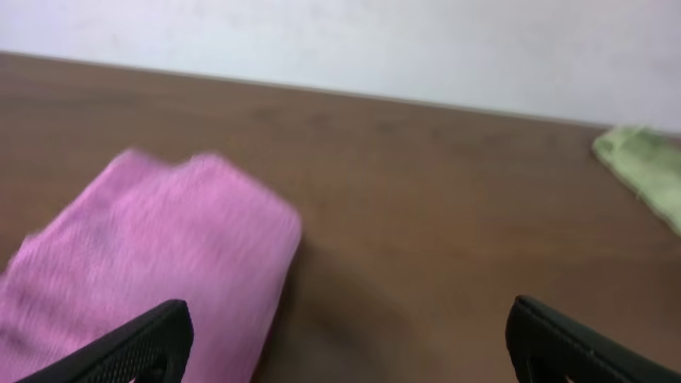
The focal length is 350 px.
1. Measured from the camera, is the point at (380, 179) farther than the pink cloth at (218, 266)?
Yes.
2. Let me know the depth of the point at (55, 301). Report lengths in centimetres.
20.6 centimetres.
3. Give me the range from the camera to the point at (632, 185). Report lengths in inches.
22.3 inches.
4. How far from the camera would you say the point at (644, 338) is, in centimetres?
36.0 centimetres.
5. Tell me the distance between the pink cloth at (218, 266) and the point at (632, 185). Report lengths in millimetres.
659 millimetres.
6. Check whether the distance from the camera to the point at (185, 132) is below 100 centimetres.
Yes.
